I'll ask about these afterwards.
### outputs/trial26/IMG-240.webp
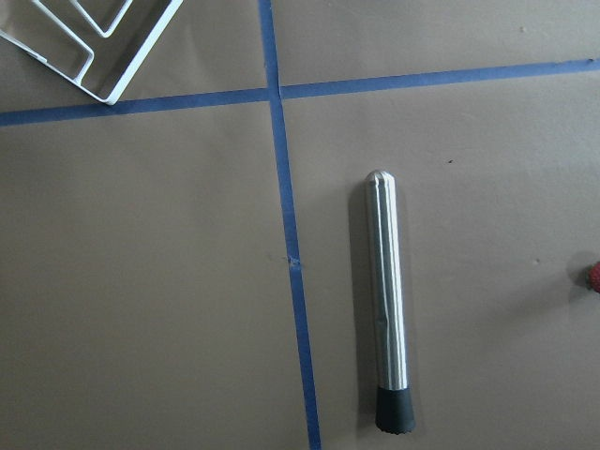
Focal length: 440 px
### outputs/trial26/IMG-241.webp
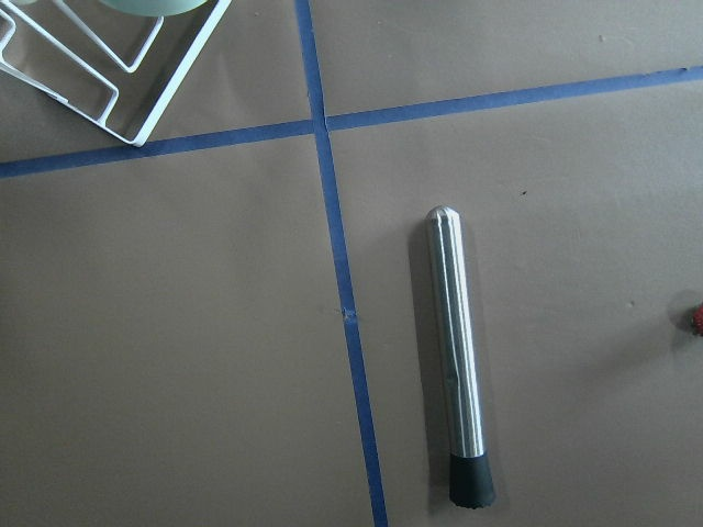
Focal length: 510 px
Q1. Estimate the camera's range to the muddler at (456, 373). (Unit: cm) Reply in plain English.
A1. About 35.2 cm from the camera.

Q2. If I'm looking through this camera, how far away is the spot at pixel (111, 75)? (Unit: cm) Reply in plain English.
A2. The depth is 33.7 cm.

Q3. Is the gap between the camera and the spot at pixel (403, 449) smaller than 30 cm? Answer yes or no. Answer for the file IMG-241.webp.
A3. no

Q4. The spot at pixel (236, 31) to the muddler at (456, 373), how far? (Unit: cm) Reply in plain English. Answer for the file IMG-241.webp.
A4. Around 27.6 cm, point to point.

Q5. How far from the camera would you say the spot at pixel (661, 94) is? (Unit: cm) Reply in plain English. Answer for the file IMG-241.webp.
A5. Close to 36.4 cm.

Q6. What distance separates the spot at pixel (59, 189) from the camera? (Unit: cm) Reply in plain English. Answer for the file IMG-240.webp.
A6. Roughly 32.6 cm.

